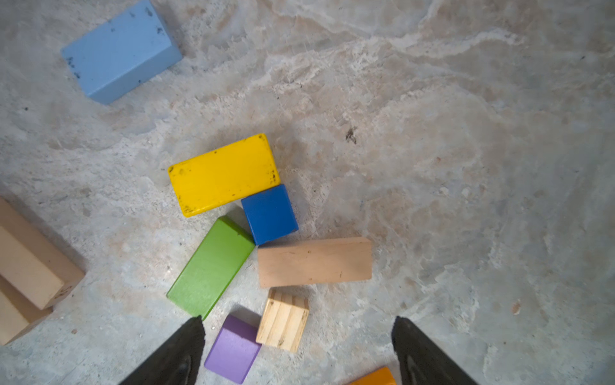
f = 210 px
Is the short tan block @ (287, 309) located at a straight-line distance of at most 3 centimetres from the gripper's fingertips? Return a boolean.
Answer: False
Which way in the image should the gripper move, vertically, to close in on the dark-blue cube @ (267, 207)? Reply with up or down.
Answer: Up.
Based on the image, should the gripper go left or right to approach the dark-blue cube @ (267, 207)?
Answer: Left.
